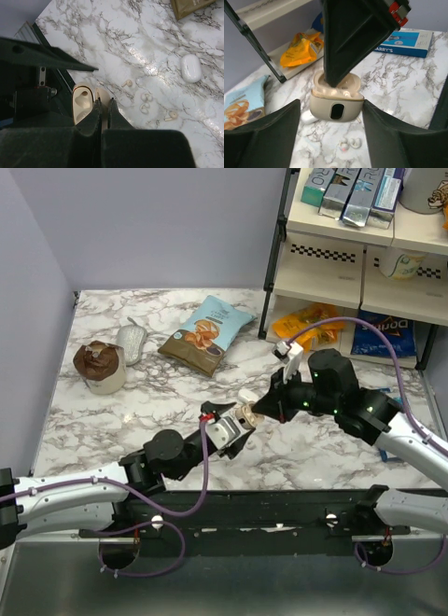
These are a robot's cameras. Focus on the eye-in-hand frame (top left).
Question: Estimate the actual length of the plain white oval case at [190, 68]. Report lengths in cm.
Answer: 6.6

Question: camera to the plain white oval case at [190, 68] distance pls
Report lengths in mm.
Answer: 306

